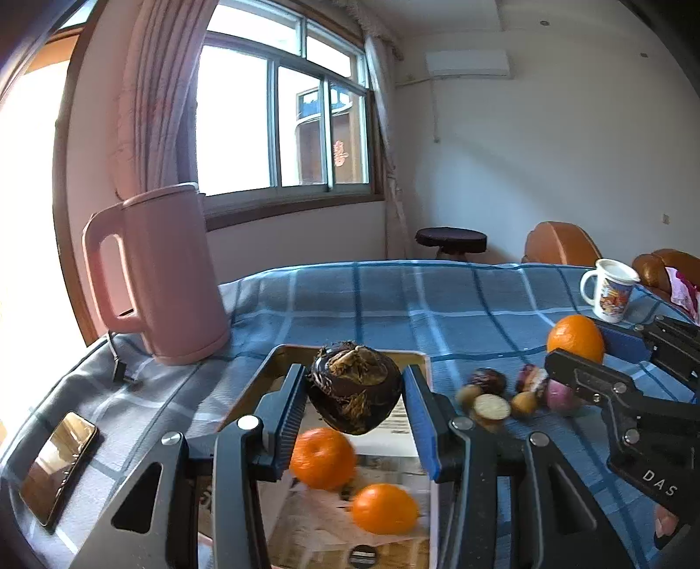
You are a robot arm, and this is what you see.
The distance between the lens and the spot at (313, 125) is 159 centimetres.
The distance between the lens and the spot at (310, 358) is 26 centimetres.
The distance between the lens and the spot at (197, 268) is 31 centimetres.
